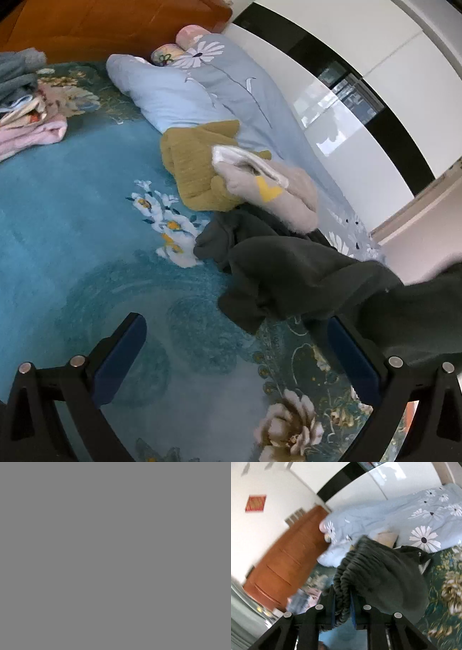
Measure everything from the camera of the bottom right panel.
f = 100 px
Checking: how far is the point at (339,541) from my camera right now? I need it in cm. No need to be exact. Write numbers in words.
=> One hundred twelve centimetres
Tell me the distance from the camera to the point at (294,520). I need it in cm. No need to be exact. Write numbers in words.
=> One hundred forty-two centimetres
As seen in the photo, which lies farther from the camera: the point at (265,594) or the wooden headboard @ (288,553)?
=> The wooden headboard @ (288,553)
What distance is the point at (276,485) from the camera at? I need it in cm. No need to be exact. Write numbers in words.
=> One hundred nineteen centimetres
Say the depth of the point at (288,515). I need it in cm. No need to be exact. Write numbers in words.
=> One hundred thirty-six centimetres
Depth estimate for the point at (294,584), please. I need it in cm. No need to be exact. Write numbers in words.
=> One hundred twelve centimetres
